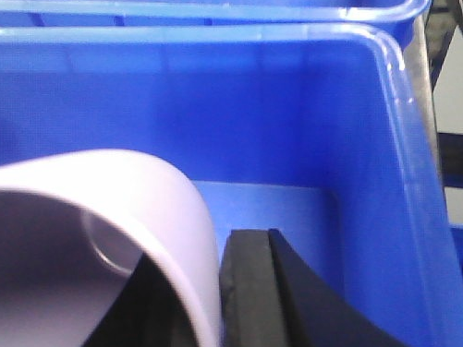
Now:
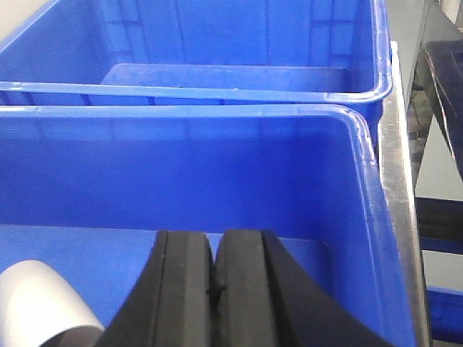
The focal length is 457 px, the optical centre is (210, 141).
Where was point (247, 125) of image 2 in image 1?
[241, 53]
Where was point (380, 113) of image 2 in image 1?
[410, 36]
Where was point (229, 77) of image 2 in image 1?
out of view
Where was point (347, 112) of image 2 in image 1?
[372, 33]
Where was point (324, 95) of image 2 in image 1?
[342, 12]
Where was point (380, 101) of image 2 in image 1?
[413, 18]
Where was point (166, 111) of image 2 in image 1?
[137, 33]
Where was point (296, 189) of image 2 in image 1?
[300, 132]
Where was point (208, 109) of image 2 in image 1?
[191, 31]
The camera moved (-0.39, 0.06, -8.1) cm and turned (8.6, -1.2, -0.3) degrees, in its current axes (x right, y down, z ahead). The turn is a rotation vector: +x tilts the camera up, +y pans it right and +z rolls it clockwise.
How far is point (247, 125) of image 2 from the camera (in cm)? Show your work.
Same point in image 1: (241, 53)
Lens distortion: small
Corrected for the turn = (241, 53) rotated by (-8.6, 1.2, 0.3) degrees = (250, 123)
Disparity in x = 250 - 247 = 3 px, too small to triangulate
Depth ≈ 38.1 cm
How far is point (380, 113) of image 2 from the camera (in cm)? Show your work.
Same point in image 1: (410, 36)
Lens distortion: small
Corrected for the turn = (410, 36) rotated by (-8.6, 1.2, 0.3) degrees = (417, 107)
Disparity in x = 417 - 380 = 37 px
Pixels from centre = 417 - 210 = 207 px
Depth = (focal length × move right - pixels from centre × move ahead) / disparity = (457 × (-0.39) - 207 × (-8.1)) / 37 = (-178.23 - (-1676.7)) / 37 = 1498.47 / 37 = 40.5 cm
